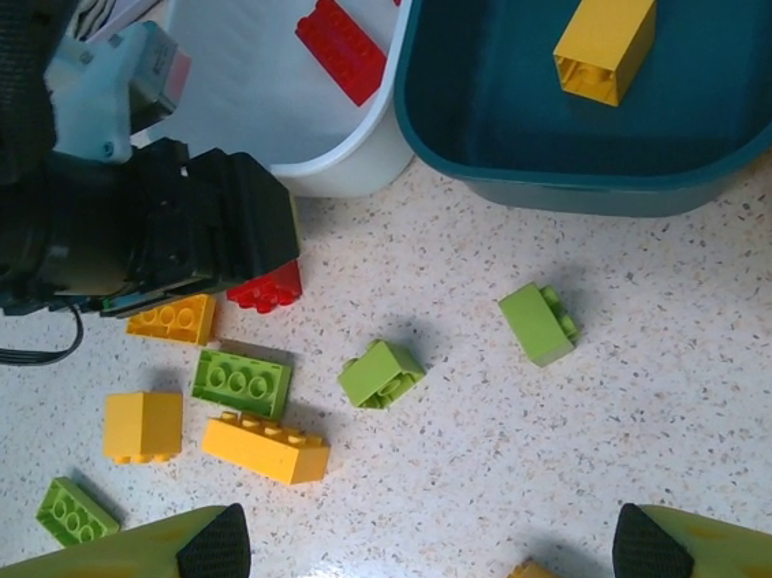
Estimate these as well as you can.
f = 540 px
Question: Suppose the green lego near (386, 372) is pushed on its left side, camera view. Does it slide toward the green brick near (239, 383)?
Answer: no

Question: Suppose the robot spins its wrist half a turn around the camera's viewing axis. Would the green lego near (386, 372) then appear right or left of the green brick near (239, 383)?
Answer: left

